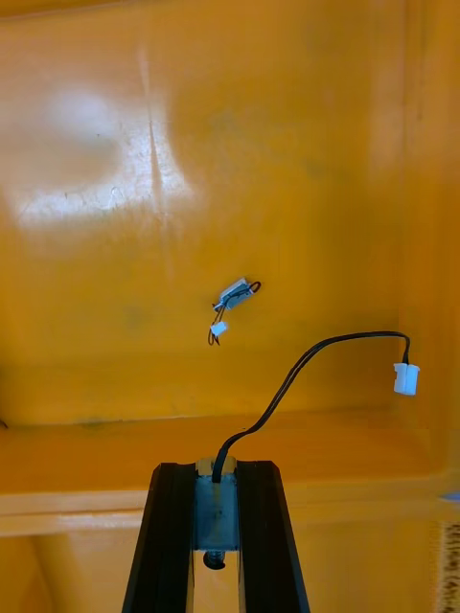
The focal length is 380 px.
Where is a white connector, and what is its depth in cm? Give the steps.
Position in the image: (405, 378)
Opposite edges: (406, 363), (406, 396)
Size in pixels = 396 − 363 = 33 px
Real size ≈ 2.2 cm
Distance = focal length × real size / size in pixels = 380 × 2.2 / 33 = 25.3 cm
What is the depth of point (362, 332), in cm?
25.7
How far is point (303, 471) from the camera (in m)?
0.223
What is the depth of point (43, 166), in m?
0.235
